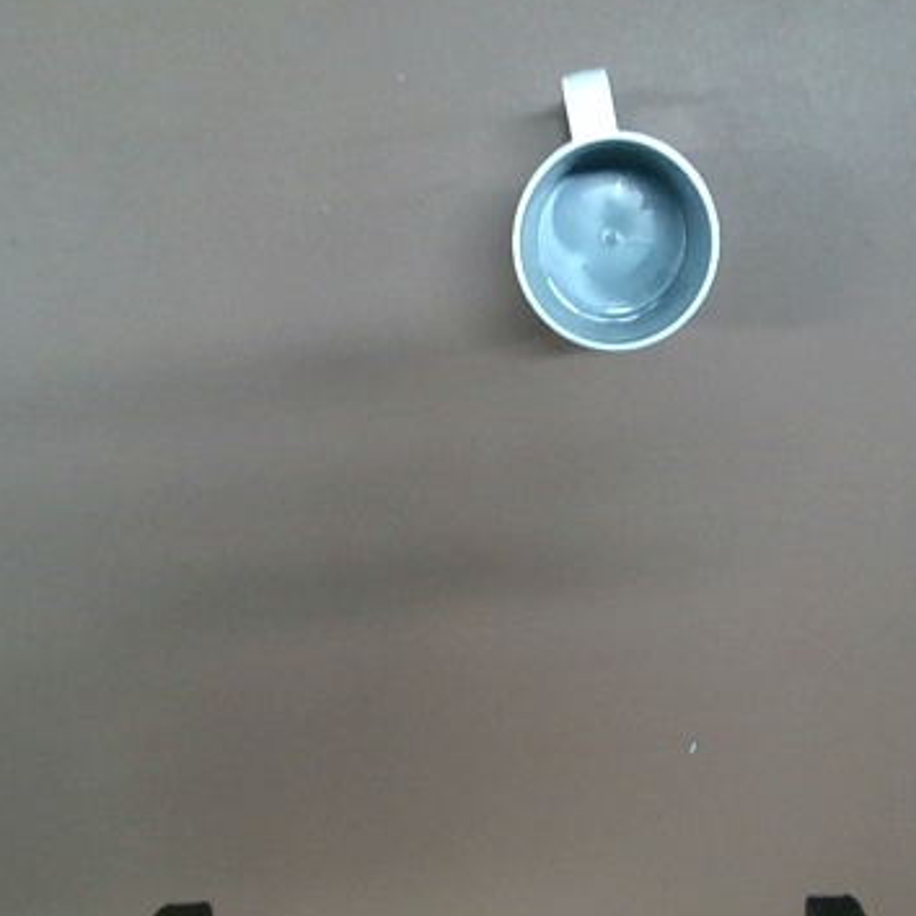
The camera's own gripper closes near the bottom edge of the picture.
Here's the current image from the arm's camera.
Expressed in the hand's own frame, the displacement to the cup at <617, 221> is 3.1 cm to the right, 17.9 cm up and 33.5 cm forward.
